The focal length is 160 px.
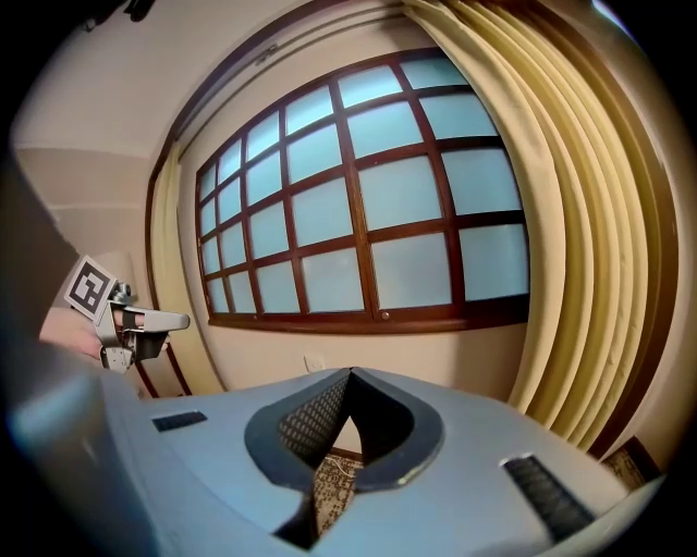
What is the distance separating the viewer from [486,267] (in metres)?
0.407

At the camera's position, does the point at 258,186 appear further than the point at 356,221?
Yes

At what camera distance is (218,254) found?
2.656ft

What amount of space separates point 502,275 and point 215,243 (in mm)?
1364

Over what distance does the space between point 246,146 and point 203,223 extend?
58.8 cm

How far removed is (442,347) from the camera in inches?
18.78

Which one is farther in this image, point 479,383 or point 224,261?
point 224,261

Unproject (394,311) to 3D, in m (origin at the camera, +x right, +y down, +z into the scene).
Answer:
(0.143, 0.093, 0.518)

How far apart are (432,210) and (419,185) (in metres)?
0.089

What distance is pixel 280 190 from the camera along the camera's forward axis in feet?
1.969

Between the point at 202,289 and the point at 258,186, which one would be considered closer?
the point at 258,186

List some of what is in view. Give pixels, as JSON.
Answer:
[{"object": "window", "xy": [361, 196]}]

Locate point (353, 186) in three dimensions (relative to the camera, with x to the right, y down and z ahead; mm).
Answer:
(10, -323, 502)

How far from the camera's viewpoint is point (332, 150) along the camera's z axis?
1.663 feet

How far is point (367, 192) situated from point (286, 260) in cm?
40.1

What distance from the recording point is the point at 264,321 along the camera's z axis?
2.409 ft

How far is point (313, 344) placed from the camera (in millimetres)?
644

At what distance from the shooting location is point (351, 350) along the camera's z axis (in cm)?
58.9
